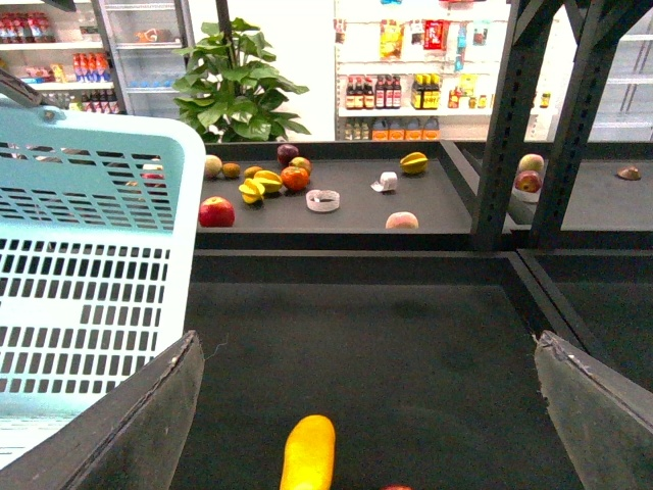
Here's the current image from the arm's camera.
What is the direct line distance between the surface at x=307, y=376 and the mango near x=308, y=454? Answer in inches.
About 6.6 in.
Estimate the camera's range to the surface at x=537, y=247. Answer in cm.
About 85.3 cm.
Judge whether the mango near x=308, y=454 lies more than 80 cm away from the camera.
No.
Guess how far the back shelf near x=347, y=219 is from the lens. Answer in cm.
About 109.5 cm.
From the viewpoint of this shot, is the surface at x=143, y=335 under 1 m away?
Yes.
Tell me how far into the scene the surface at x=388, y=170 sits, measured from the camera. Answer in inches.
About 54.4 in.
